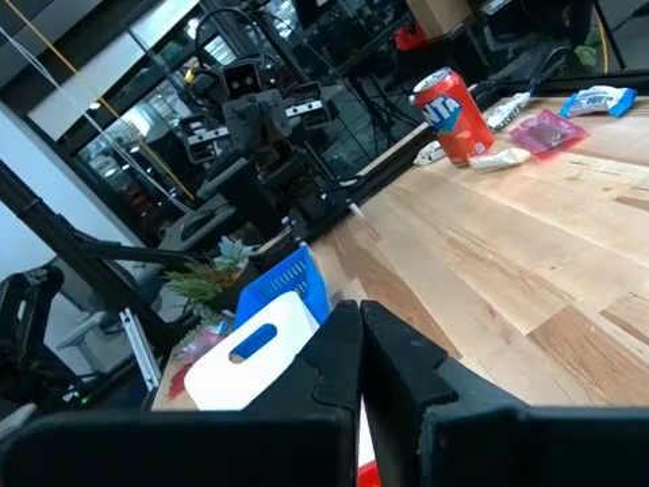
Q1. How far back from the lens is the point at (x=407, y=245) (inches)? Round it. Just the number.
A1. 21

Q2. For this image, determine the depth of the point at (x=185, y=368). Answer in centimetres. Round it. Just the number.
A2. 67

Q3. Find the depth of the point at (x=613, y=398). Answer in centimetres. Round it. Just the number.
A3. 24

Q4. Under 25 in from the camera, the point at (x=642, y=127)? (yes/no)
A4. Yes

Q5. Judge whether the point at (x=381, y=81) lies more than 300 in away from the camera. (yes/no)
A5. No

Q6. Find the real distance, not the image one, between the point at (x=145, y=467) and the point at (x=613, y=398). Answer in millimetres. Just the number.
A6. 278

